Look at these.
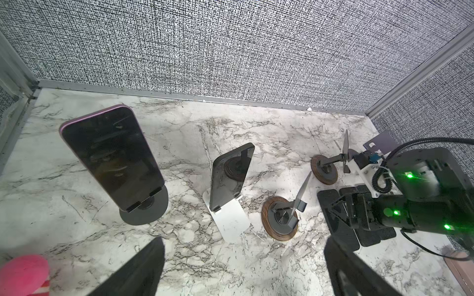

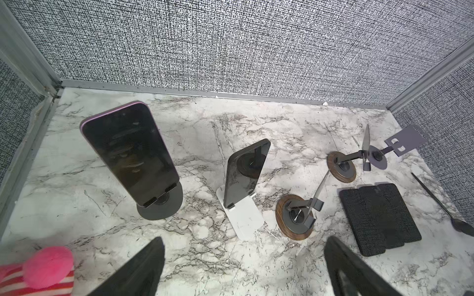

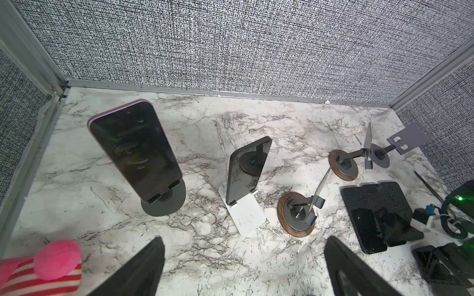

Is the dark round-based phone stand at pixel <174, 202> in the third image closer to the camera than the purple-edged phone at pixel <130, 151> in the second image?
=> No
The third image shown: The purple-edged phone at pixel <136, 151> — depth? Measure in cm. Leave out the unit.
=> 22.3
